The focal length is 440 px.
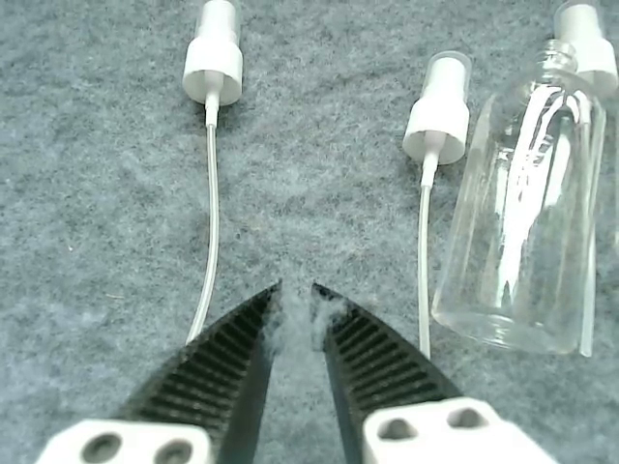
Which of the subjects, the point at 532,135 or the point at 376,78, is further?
the point at 376,78

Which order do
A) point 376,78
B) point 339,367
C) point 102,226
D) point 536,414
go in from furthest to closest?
point 376,78, point 102,226, point 536,414, point 339,367

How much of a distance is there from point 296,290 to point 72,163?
0.106 metres

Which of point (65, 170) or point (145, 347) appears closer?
point (145, 347)

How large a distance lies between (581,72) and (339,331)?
14.7cm

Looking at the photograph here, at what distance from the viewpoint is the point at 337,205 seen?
0.173 meters

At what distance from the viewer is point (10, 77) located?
0.194 m

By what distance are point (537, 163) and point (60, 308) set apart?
0.176m

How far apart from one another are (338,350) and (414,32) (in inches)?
6.18

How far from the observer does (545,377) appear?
0.498ft

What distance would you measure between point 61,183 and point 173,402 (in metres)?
0.128

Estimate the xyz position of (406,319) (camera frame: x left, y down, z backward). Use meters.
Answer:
(-0.035, 0.032, -0.158)

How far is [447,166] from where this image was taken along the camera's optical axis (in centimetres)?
17.8

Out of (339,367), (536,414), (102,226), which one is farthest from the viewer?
(102,226)

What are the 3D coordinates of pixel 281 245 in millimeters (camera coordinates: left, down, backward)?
(11, 6, -167)

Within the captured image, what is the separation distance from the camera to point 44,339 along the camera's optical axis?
0.156 meters

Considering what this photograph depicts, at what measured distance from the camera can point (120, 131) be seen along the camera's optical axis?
0.184m

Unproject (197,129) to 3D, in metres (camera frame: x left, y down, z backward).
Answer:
(0.047, -0.043, -0.184)

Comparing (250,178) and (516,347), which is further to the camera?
(250,178)

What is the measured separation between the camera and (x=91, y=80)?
193 mm

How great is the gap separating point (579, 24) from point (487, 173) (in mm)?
88

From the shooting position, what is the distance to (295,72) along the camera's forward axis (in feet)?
0.636

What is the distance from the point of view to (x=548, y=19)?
20.1 cm
